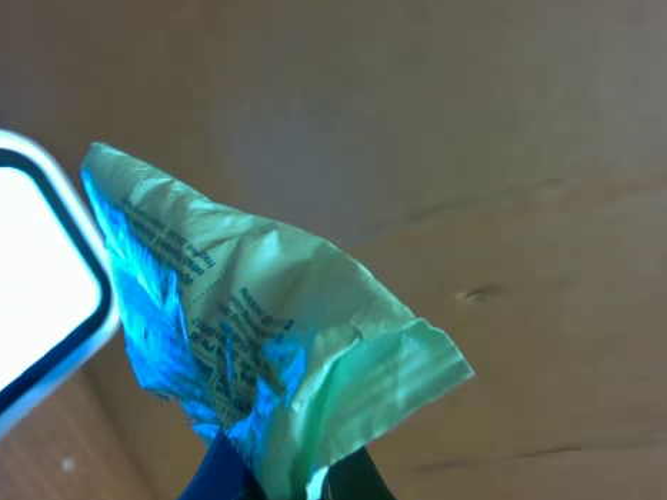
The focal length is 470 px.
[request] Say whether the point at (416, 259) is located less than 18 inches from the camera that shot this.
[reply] yes
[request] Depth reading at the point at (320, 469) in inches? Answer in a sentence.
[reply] Judging by eye, the point at (320, 469) is 2.7 inches from the camera.
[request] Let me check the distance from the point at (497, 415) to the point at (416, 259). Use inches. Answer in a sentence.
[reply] The distance of the point at (497, 415) from the point at (416, 259) is about 3.7 inches.
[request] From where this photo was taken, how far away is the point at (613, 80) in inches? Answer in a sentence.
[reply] Relative to the camera, the point at (613, 80) sits at a depth of 7.5 inches.
